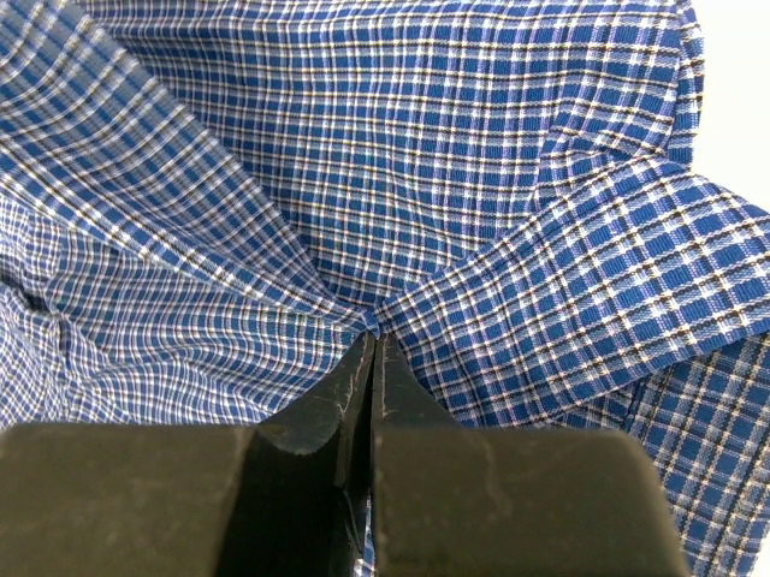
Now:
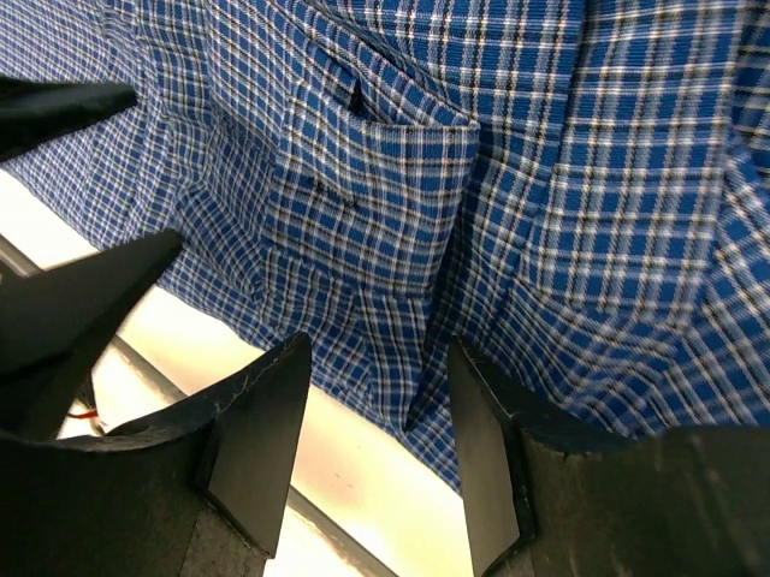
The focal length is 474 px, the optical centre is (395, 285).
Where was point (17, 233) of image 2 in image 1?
out of view
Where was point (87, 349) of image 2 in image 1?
moved
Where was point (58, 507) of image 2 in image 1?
on the gripper
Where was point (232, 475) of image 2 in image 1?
on the gripper
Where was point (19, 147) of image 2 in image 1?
moved
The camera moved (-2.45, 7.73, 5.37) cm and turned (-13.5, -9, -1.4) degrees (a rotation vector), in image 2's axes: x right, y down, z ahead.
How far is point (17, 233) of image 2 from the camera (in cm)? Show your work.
In image 1: out of view, so can't triangulate
Depth by eye ≈ 41.2 cm
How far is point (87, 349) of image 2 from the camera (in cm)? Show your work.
In image 1: it moved, so can't triangulate
Depth by eye ≈ 15.3 cm
